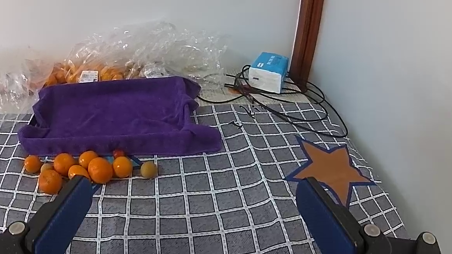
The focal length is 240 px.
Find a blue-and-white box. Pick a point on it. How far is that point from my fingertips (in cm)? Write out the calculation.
Where the fingertips would meet: pixel (195, 176), depth ≈ 12.9 cm
Blue-and-white box: pixel (268, 71), depth ≈ 58.0 cm
Ahead = object depth − fingertip depth = 58.0 − 12.9 = 45.1 cm
Right of the fingertips ≈ 18.6 cm
Down from the fingertips ≈ -13.3 cm
Total distance = √(ahead² + right² + down²) = √(45.1² + 18.6² + (-13.3)²) = 50.6 cm
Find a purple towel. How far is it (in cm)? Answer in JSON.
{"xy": [141, 117], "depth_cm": 48.5}
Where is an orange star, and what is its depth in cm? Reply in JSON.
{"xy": [333, 168], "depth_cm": 38.2}
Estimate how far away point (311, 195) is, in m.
0.090
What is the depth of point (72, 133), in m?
0.434
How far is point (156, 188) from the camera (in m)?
0.353
